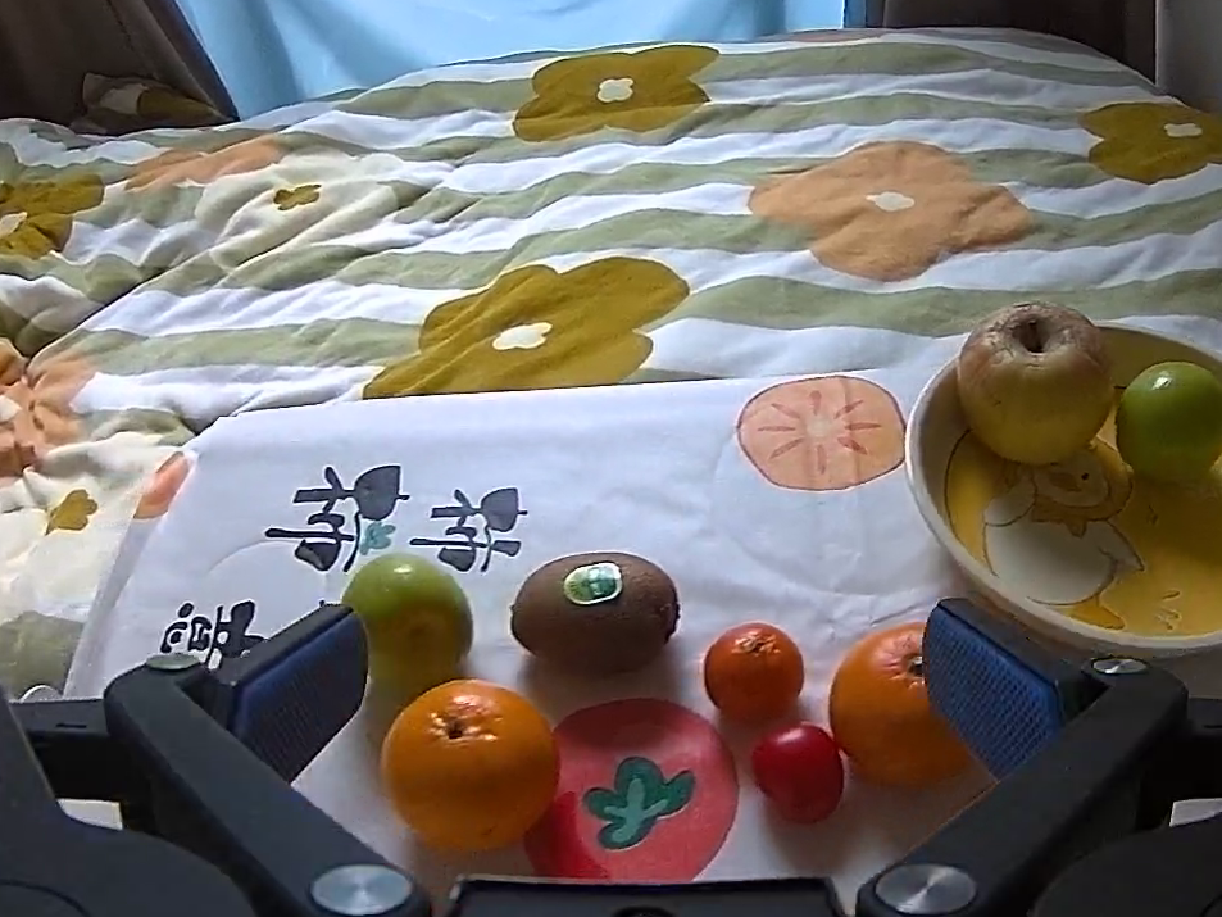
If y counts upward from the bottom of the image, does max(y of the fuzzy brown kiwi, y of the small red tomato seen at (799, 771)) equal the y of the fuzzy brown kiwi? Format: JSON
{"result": "yes"}
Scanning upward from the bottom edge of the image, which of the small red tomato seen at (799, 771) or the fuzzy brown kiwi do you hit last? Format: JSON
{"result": "the fuzzy brown kiwi"}
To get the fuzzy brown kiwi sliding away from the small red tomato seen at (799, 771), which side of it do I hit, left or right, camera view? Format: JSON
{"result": "right"}
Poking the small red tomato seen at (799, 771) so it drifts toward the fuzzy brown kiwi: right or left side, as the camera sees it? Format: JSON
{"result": "right"}
